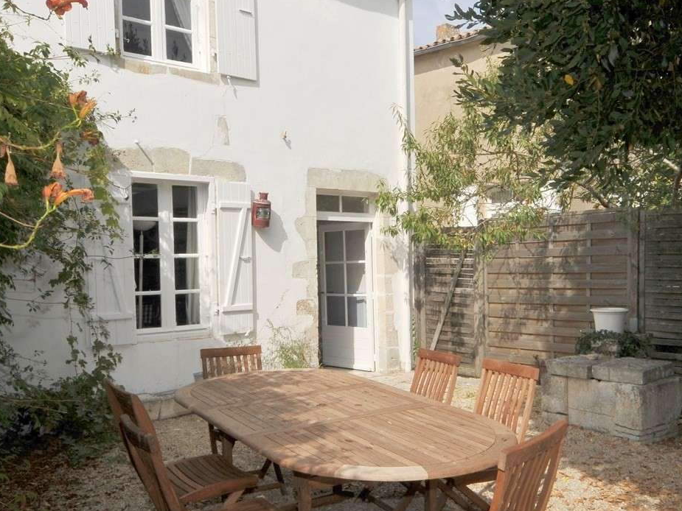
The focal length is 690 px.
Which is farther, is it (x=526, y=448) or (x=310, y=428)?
(x=310, y=428)

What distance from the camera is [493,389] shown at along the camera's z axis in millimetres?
3923

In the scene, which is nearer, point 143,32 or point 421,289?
point 143,32

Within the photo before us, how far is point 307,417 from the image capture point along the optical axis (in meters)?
3.61

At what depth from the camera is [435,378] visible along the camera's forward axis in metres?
4.37

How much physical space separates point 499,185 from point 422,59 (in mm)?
5867

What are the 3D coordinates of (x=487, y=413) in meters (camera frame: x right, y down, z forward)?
(0.86, 0.92, 3.90)

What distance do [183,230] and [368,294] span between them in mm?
2644

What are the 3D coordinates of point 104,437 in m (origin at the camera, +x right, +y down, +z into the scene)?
(-1.94, 1.52, 5.92)

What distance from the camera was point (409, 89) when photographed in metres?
8.88

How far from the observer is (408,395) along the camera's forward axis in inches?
159

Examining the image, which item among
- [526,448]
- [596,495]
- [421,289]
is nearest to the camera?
[526,448]

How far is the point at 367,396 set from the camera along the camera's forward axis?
161 inches

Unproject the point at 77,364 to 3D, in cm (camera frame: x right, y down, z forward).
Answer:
(-222, 94, 610)

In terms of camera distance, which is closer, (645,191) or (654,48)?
(654,48)

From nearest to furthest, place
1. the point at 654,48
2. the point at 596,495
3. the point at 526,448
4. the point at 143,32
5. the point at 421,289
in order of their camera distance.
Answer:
1. the point at 526,448
2. the point at 654,48
3. the point at 596,495
4. the point at 143,32
5. the point at 421,289

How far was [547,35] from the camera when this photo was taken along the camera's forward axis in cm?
325

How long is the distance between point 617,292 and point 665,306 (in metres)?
0.51

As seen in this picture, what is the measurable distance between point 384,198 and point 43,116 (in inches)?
182

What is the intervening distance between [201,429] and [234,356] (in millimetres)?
1490

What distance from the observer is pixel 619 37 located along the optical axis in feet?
9.96

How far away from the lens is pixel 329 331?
9.23 m

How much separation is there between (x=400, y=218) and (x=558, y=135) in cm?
464
